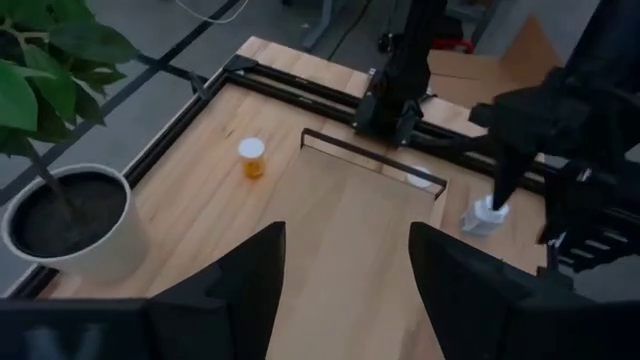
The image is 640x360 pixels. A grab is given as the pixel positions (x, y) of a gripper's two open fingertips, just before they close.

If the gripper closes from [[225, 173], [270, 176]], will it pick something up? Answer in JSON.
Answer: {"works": false, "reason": "slips"}

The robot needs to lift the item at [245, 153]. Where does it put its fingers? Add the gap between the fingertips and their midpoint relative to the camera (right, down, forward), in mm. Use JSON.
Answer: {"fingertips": [[234, 160], [270, 157]], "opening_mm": 62, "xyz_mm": [-124, -43, 581]}

